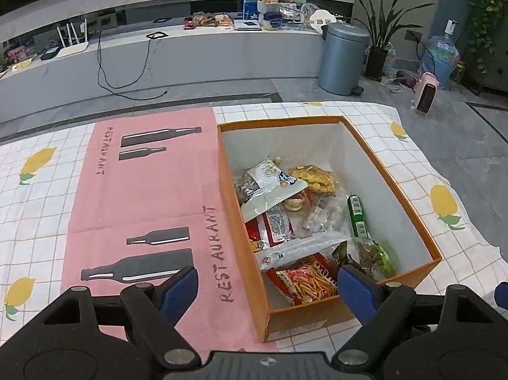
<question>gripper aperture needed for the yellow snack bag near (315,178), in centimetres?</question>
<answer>4cm.</answer>
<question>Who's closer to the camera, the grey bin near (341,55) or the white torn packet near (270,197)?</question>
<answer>The white torn packet.</answer>
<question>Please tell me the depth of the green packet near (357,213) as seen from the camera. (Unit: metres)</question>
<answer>0.43m.</answer>
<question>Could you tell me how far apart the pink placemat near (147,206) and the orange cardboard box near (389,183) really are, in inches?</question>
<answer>14in.</answer>
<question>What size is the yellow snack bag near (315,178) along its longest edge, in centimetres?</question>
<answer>8cm.</answer>
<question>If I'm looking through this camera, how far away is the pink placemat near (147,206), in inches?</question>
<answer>18in.</answer>
